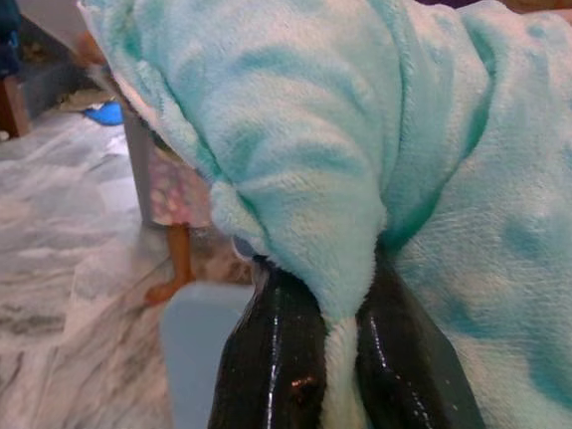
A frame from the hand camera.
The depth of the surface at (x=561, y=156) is 3.7 in.
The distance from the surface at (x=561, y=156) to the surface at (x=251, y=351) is 3.4 in.
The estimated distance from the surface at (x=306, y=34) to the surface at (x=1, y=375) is 48.0 in.
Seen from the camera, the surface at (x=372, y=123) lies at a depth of 3.2 in.
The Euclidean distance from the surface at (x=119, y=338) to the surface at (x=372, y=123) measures 46.4 in.
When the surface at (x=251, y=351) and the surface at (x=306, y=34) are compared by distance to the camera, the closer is the surface at (x=251, y=351).
